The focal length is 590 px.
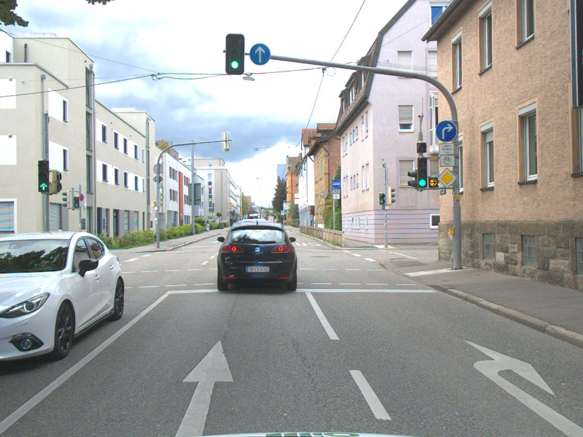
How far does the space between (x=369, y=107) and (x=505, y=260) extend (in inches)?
771

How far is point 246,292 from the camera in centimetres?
1228

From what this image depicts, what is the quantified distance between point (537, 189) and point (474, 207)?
3.86m

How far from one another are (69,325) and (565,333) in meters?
6.32

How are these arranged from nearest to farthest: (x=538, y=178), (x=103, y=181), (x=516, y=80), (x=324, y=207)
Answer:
(x=538, y=178) < (x=516, y=80) < (x=103, y=181) < (x=324, y=207)

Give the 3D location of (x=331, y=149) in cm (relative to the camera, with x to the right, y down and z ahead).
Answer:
(383, -635, 5684)

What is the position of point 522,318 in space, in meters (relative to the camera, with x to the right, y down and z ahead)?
(3.55, 1.46, 9.12)

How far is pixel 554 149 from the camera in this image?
1212cm

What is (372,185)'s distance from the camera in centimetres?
3232

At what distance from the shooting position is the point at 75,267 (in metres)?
7.78

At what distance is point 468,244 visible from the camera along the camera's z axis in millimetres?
17144

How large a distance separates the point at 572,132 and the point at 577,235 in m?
1.92

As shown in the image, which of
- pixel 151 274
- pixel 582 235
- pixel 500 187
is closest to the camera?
pixel 582 235

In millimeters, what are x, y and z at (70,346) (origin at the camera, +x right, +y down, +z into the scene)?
(-2643, 1461, 7006)

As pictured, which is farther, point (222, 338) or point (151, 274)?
point (151, 274)

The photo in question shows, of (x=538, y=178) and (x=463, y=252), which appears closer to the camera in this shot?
(x=538, y=178)

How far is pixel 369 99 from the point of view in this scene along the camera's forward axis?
31959 mm

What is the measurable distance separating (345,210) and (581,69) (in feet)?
112

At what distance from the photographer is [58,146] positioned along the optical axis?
34.6m

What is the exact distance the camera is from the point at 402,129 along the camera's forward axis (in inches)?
1262

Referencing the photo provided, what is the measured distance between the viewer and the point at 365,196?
34.8 m

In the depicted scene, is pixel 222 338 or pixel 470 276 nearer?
pixel 222 338

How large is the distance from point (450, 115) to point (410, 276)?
5.73 m
